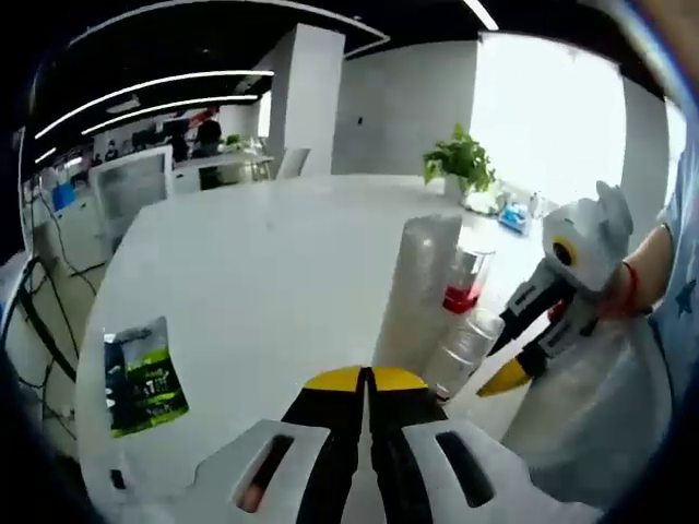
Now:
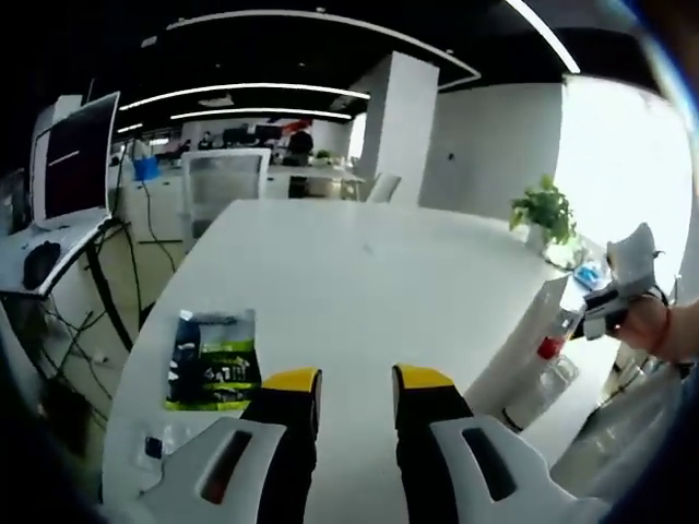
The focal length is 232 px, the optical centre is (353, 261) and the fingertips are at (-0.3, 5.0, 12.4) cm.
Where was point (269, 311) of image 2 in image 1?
[182, 315]
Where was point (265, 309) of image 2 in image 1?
[179, 314]
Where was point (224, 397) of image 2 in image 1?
[154, 412]
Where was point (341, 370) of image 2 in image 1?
[260, 362]
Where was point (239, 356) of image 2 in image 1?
[159, 367]
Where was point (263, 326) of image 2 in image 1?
[175, 331]
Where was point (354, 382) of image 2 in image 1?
[269, 371]
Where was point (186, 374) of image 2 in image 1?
[120, 397]
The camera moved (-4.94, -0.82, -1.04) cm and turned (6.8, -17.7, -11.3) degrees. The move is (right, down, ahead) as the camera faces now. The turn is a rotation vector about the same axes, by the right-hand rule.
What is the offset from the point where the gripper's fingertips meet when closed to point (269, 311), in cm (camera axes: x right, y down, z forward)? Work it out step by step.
Same point in image 1: (182, 315)
Lens distortion: too large to triangulate
Depth ~ 32.0 cm
Right of the camera ~ -12.4 cm
Down from the camera ~ 7.4 cm
Offset = (right, down, depth) - fingertips = (-12.4, 7.4, 32.0) - (-0.3, 5.0, 12.4) = (-12.1, 2.4, 19.6) cm
If I closed now, would that point be between the fingertips? no
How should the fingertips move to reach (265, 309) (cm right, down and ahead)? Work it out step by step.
Same point in image 1: (179, 314)
Lens distortion: too large to triangulate
Depth ~ 32.4 cm
Right of the camera ~ -13.1 cm
Down from the camera ~ 7.1 cm
Offset = (right, down, depth) - fingertips = (-13.1, 7.1, 32.4) - (-0.3, 5.0, 12.4) = (-12.8, 2.1, 20.0) cm
If I closed now, would that point be between the fingertips? no
